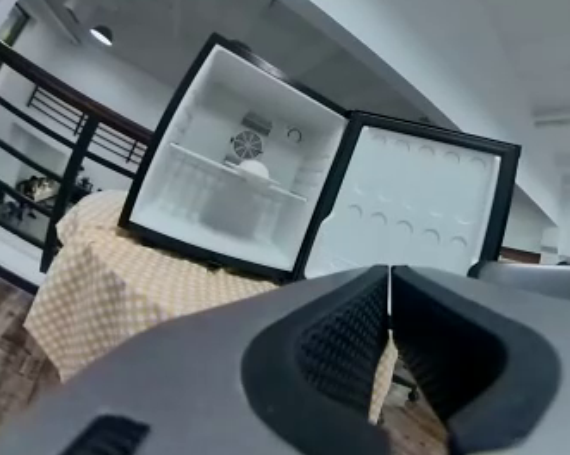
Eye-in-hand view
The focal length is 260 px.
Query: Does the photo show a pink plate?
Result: no
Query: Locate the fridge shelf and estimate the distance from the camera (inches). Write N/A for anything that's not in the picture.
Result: 255,168, 25.8 in
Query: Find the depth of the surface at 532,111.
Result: 96.9 in.
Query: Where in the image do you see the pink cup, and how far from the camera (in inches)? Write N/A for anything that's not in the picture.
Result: N/A
